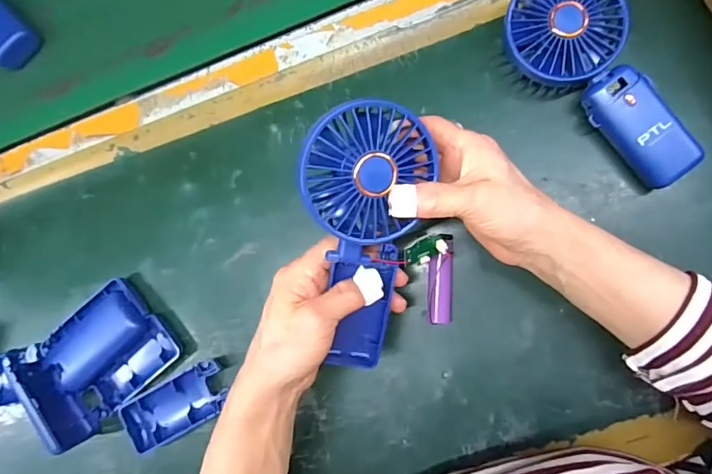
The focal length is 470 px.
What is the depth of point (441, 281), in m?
0.368
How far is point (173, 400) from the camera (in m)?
0.390
